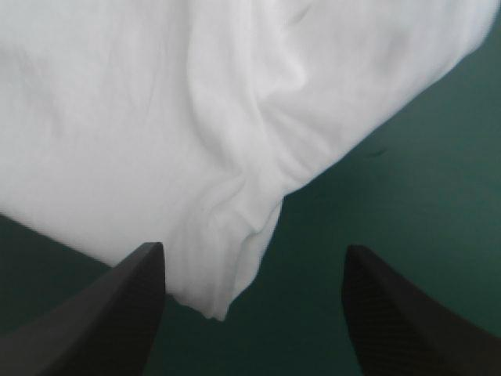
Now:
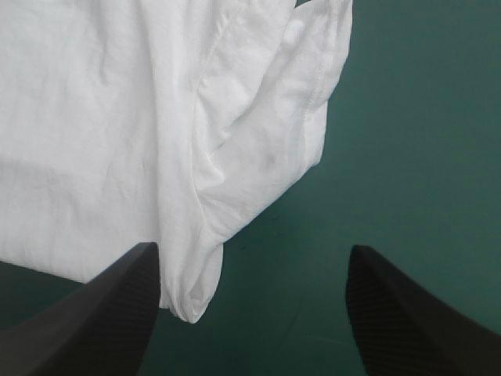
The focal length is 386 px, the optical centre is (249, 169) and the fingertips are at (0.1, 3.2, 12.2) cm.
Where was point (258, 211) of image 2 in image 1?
[360, 140]
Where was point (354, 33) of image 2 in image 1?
out of view
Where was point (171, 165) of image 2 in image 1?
[217, 45]
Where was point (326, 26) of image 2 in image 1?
out of view
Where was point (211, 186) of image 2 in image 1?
[283, 92]
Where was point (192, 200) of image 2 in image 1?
[248, 113]
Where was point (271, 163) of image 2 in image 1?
[398, 47]
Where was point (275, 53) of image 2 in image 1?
out of view
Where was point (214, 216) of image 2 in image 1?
[285, 145]
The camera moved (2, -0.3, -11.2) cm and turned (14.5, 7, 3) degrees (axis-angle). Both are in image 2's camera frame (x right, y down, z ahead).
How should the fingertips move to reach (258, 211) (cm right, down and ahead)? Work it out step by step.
Same point in image 1: (360, 140)
Lens distortion: small
Corrected for the turn = (360, 140) rotated by (-14.5, -7, -3) degrees = (312, 233)
Shift in x = 312 - 258 = 54 px
Pixels from centre = 312 - 249 = 63 px
Depth = (focal length · move right - pixels from centre · move ahead) / shift = (386 · 2 - 63 · (-11.2)) / 54 = (772 - (-705.6)) / 54 = 1477.6 / 54 = 27.4 cm
Right of the camera = (x - centre x) · depth / focal length = (258 - 249) · 27.4 / 386 = 0.6 cm
Down from the camera = (y - centre y) · depth / focal length = (211 - 169) · 27.4 / 386 = 3.0 cm
Offset = (right, down, depth) - fingertips = (0.6, 3.0, 27.4) - (0.1, 3.2, 12.2) = (0.5, -0.2, 15.2) cm
Between the fingers? no
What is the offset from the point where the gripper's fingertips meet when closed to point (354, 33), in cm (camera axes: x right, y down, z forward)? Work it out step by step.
Same point in image 1: out of view, so can't triangulate
Estimated depth ≈ 28.9 cm
Right of the camera = (x - centre x) · depth / focal length = (354 - 249) · 28.9 / 386 = 7.9 cm
Down from the camera = (y - centre y) · depth / focal length = (33 - 169) · 28.9 / 386 = -10.2 cm
Offset = (right, down, depth) - fingertips = (7.9, -10.2, 28.9) - (0.1, 3.2, 12.2) = (7.8, -13.4, 16.7) cm
Between the fingers? no
